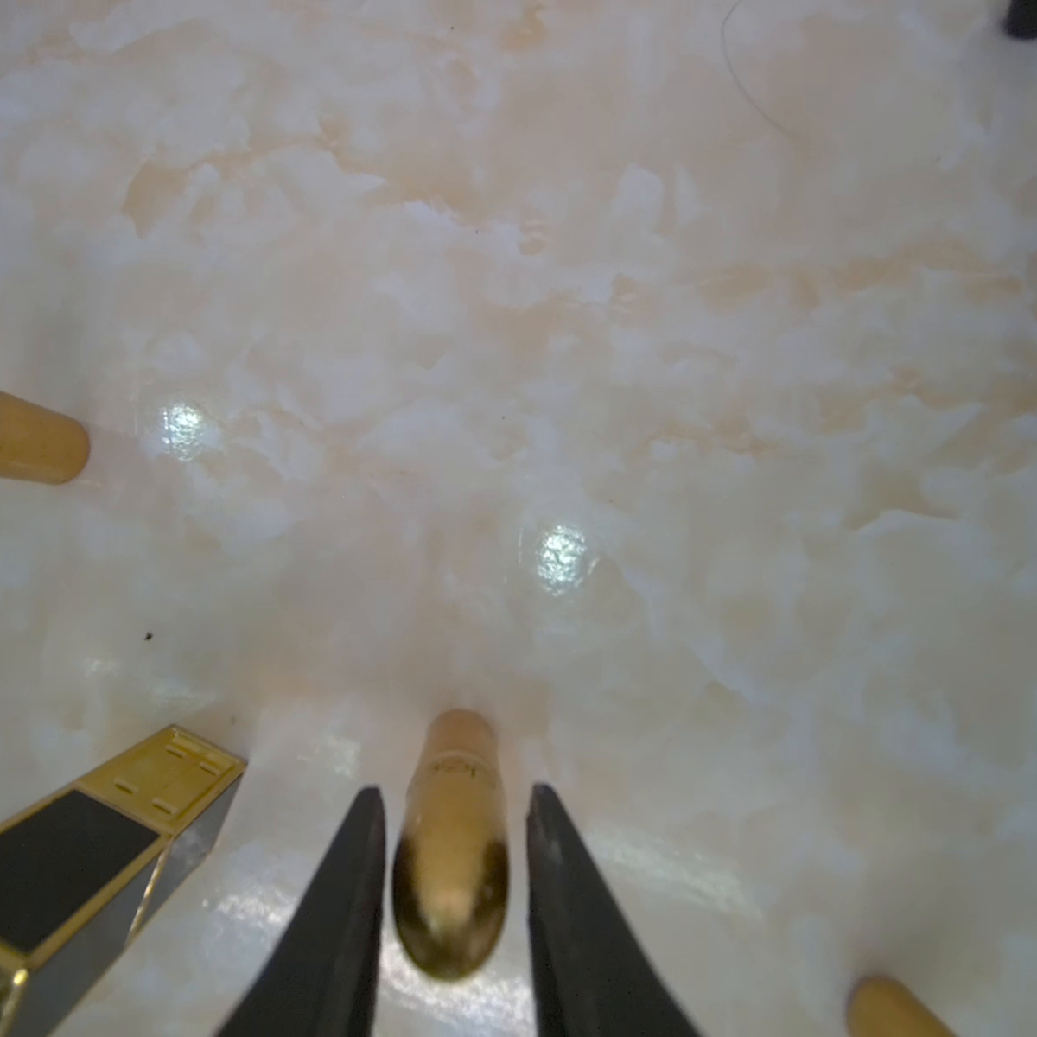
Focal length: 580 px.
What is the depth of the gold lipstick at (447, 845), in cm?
8.6
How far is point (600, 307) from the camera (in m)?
0.155
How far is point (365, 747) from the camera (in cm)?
14.6
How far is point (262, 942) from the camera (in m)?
0.143
